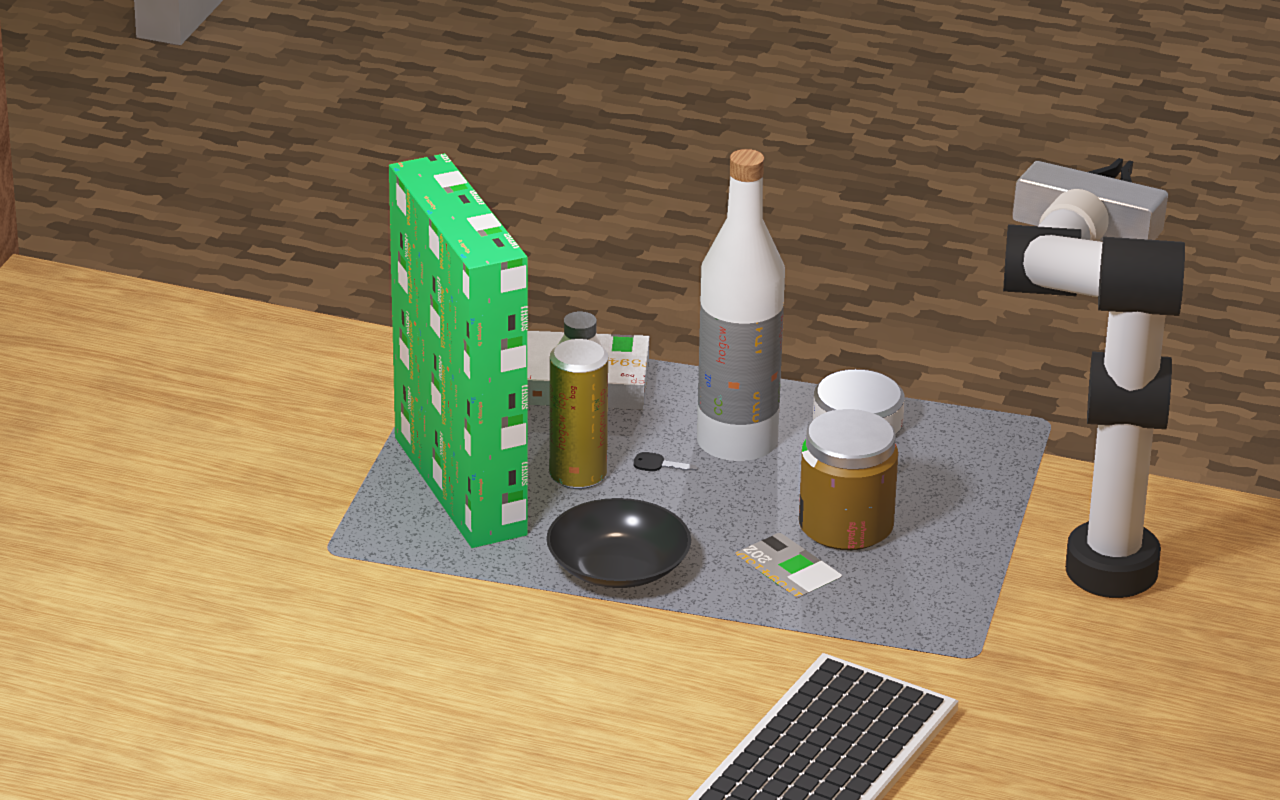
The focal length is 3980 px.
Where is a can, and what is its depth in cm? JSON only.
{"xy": [578, 413], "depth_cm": 359.2}
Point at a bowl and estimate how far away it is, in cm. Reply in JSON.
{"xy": [618, 542], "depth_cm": 356.4}
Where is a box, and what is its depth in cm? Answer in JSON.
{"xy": [459, 348], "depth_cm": 347.0}
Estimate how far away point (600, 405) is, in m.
3.598
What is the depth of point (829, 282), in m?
5.769
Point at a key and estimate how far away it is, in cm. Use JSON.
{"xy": [657, 463], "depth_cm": 367.4}
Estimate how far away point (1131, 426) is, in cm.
343.0
